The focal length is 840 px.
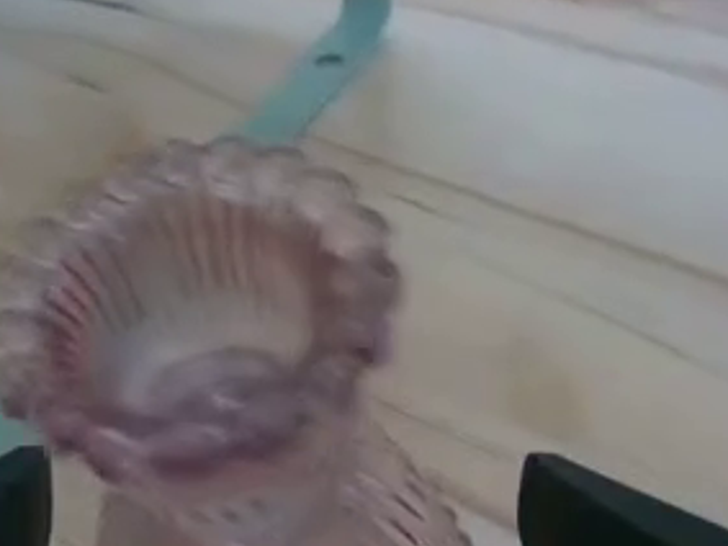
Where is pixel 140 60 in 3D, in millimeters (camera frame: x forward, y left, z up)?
(254, 68, 65)

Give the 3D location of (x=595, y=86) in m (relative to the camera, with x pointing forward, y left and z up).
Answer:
(0.234, -0.057, 0.047)

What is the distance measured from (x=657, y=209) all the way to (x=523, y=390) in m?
0.059

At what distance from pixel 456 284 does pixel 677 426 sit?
52 mm

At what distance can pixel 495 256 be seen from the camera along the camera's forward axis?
0.647 ft

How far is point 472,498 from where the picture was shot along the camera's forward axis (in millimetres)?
158

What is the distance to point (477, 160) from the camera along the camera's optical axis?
0.716ft

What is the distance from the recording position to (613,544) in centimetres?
8.9

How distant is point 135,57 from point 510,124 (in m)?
0.114

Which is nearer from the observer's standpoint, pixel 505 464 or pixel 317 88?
pixel 505 464

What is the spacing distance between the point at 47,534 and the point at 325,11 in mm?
202

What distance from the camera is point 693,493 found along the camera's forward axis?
0.520 feet

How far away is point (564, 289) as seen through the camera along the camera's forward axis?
0.190 m

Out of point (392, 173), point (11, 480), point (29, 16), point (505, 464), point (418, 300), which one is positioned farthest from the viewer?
point (29, 16)

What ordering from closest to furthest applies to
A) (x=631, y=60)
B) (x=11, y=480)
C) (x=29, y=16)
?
(x=11, y=480), (x=631, y=60), (x=29, y=16)

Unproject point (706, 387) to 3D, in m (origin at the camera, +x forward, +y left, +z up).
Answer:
(0.173, -0.064, -0.022)

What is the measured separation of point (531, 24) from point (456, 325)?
109 mm

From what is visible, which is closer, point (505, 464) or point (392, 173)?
point (505, 464)

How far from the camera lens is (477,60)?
9.63 inches

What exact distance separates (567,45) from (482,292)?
0.090 m

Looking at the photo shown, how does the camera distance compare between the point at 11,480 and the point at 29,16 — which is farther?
the point at 29,16

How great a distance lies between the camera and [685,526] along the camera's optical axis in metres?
0.089

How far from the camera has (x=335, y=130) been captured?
0.750ft
